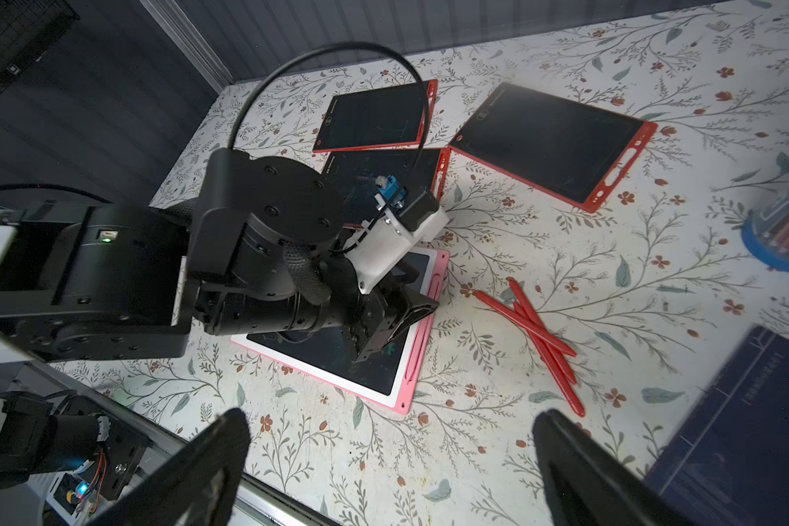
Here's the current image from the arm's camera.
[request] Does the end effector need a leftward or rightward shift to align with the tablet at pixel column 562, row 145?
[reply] right
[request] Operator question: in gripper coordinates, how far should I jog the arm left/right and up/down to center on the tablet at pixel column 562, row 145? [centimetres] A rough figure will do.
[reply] right 22 centimetres and up 4 centimetres
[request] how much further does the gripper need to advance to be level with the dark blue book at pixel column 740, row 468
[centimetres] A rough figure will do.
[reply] 7 centimetres
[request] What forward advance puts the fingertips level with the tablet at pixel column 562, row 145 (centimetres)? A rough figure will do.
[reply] 35 centimetres
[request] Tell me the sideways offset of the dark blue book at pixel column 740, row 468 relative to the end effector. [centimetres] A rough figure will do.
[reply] right 25 centimetres
